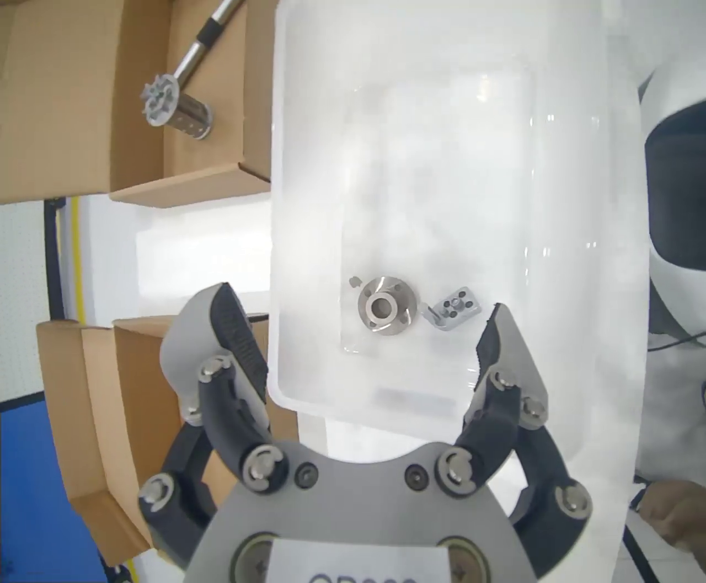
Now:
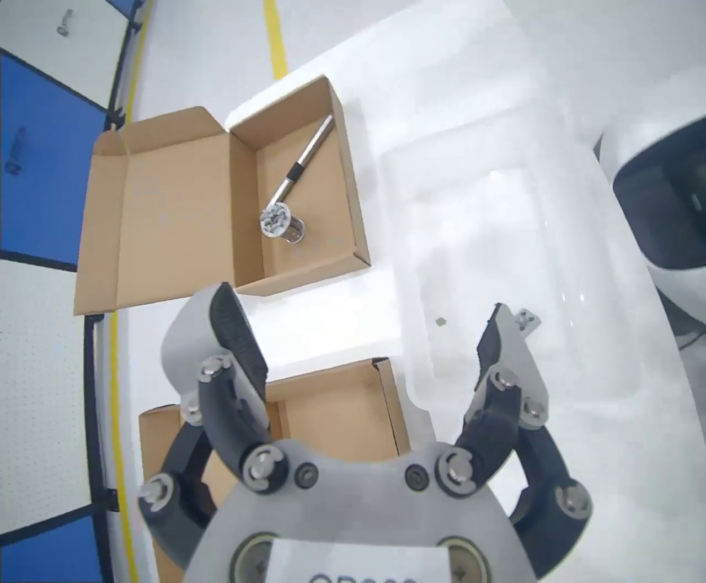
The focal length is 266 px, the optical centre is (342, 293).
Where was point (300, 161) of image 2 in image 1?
[216, 16]
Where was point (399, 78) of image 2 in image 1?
out of view
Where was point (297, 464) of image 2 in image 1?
on the gripper
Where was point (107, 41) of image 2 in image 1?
out of view
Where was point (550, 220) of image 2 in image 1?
[541, 169]
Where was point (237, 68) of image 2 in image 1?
out of view
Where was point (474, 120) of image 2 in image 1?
out of view
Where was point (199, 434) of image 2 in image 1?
on the gripper
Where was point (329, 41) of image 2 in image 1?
out of view
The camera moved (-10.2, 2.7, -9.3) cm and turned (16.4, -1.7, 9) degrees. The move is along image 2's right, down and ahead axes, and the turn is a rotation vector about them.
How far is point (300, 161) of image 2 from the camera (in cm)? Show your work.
Same point in image 1: (216, 16)
Lens distortion: too large to triangulate
Estimated depth ≈ 44.6 cm
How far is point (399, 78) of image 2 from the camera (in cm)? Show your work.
Same point in image 1: out of view, so can't triangulate
Estimated depth ≈ 41.3 cm
